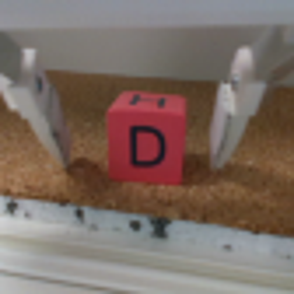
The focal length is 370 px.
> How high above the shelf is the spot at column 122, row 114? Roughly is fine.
approximately 32 mm
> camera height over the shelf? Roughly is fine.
approximately 77 mm
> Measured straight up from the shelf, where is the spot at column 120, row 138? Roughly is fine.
approximately 21 mm
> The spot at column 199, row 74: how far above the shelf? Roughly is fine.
approximately 0 mm
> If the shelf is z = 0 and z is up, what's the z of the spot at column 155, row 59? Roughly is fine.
approximately 17 mm
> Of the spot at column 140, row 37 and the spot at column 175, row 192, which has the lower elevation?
the spot at column 175, row 192
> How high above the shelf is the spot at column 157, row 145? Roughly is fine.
approximately 19 mm
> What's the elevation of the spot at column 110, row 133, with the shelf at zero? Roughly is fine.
approximately 23 mm
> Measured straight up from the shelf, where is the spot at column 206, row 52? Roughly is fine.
approximately 28 mm
